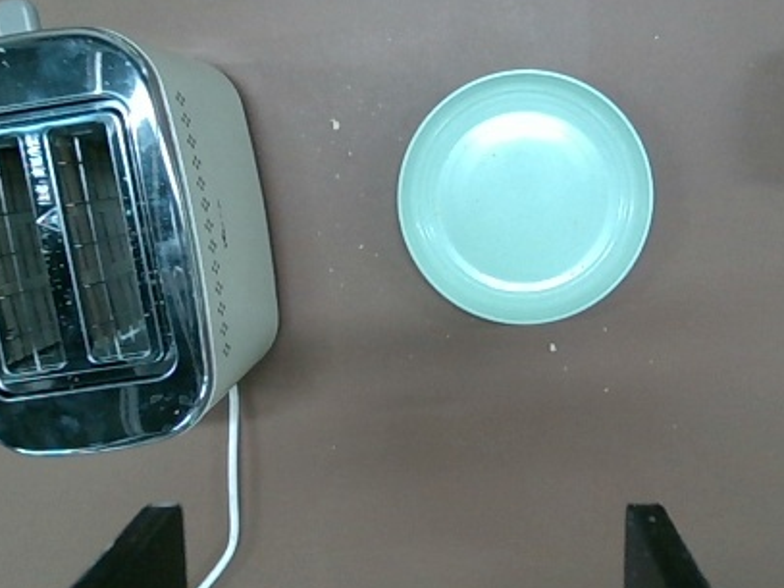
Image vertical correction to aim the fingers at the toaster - Up.
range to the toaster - 45.4 centimetres.
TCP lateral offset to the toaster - 21.5 centimetres left.
